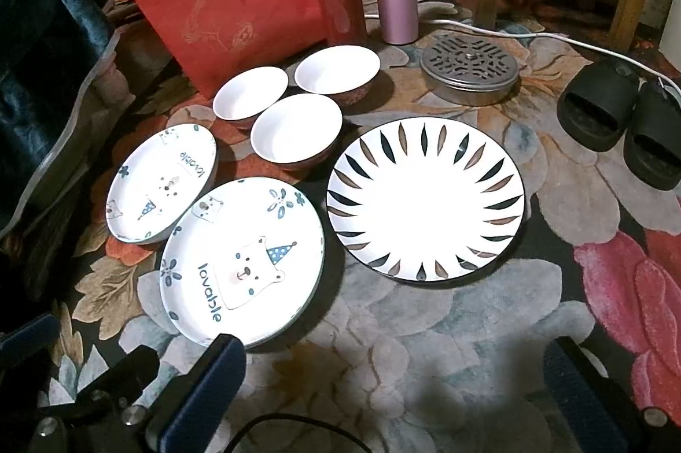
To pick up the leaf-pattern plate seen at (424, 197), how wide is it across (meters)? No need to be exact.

0.20 m

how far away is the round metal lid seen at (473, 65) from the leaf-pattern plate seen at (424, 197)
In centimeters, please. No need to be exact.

22 cm

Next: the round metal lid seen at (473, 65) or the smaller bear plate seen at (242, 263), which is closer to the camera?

the smaller bear plate

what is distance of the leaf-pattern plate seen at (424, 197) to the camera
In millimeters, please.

377 mm

